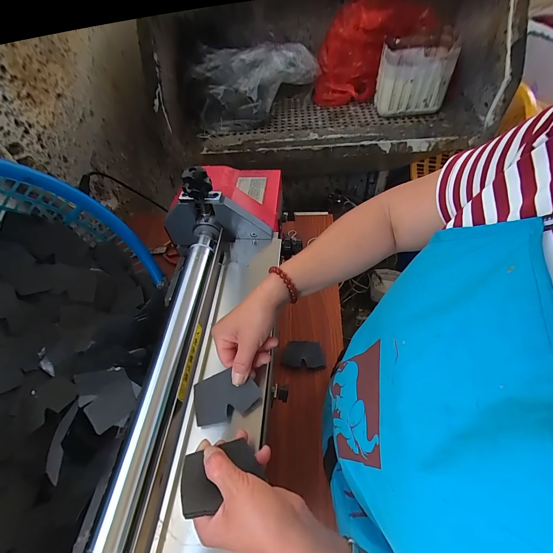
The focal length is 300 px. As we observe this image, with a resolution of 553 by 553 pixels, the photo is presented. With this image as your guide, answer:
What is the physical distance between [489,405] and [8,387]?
1.876 feet

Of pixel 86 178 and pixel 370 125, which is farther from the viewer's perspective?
pixel 370 125

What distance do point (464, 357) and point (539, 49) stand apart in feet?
4.275

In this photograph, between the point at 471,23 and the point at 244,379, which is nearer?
the point at 244,379

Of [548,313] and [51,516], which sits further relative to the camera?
[51,516]

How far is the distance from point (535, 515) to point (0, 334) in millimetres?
603

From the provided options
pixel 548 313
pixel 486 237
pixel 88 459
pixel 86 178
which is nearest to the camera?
pixel 548 313

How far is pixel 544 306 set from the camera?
158 mm

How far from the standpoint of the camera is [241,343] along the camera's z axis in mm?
353

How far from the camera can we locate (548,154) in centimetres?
20.3

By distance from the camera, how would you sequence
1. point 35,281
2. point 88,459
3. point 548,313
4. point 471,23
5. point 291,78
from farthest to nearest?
point 291,78, point 471,23, point 35,281, point 88,459, point 548,313

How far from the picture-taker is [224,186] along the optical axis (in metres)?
0.660

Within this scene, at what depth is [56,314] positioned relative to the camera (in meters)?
0.503

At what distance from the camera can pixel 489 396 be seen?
16.2 centimetres

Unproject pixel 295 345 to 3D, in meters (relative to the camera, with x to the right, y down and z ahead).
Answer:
(0.040, 0.144, 0.614)

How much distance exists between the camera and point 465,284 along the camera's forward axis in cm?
20.3

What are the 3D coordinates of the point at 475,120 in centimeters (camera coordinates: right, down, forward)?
(59.7, -46.7, 88.9)

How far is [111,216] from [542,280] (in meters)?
0.605

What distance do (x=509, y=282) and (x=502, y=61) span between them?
3.102 ft

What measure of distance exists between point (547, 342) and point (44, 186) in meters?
0.619

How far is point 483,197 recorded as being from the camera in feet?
0.764

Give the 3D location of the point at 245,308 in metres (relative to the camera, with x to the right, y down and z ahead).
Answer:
(-0.037, 0.038, 0.356)

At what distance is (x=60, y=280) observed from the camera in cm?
52.3
